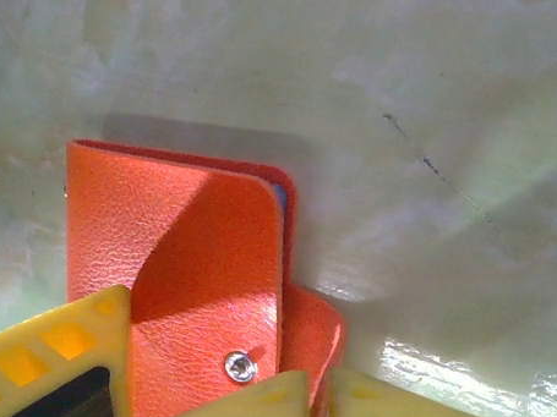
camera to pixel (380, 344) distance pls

Depth: 4.6 in.

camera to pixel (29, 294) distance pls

Depth: 6.9 in.

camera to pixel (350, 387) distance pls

Depth: 3.2 in.

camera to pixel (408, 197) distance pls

Depth: 4.3 in.

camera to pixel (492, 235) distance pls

Depth: 4.0 in.

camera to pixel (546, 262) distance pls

Depth: 3.8 in.

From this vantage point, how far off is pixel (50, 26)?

5.9 in from the camera.

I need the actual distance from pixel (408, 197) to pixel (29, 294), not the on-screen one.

I'd say 5.5 in.

